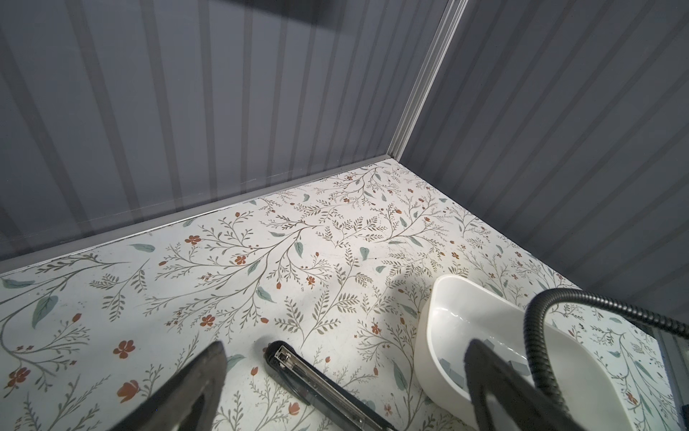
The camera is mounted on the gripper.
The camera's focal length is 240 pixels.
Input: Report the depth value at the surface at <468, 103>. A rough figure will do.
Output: approximately 66 cm
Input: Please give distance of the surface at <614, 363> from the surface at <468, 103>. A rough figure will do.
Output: approximately 59 cm
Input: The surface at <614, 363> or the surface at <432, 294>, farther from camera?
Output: the surface at <614, 363>
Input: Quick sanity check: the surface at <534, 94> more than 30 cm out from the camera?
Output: yes
